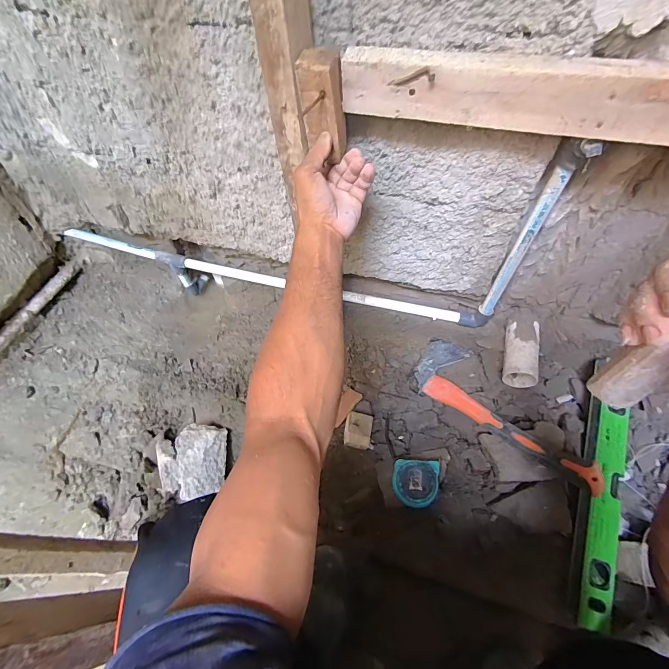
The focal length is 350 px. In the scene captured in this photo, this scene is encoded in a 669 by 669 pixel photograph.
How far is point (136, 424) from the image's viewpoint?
0.80 metres

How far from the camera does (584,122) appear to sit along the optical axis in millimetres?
365

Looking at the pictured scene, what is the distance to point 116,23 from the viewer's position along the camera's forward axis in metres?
0.46

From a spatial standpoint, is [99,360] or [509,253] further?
[99,360]

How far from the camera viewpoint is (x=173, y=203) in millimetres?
708

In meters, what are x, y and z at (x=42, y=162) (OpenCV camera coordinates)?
(-0.616, -0.363, 0.734)

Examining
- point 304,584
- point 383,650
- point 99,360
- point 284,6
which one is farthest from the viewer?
point 99,360

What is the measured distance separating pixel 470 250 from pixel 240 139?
41.2cm

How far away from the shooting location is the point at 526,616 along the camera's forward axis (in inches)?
22.70

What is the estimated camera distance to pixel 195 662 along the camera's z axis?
0.16 meters

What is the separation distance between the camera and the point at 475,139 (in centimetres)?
44.1

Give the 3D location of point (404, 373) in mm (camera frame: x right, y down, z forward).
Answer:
(161, 91, 806)

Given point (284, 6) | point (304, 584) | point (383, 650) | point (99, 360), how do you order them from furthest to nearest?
point (99, 360) > point (383, 650) > point (284, 6) > point (304, 584)

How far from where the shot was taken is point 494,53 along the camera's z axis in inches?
14.52

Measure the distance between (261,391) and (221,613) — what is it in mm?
177

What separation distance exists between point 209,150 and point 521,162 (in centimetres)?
47.5

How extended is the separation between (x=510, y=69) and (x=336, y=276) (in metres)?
0.27

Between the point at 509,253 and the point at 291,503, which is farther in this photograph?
the point at 509,253

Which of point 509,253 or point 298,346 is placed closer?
point 298,346

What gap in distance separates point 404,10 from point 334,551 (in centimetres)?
74.6

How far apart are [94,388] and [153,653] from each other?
0.84m

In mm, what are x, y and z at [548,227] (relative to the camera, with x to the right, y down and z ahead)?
(331, -165, 538)

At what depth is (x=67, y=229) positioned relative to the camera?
2.950 ft
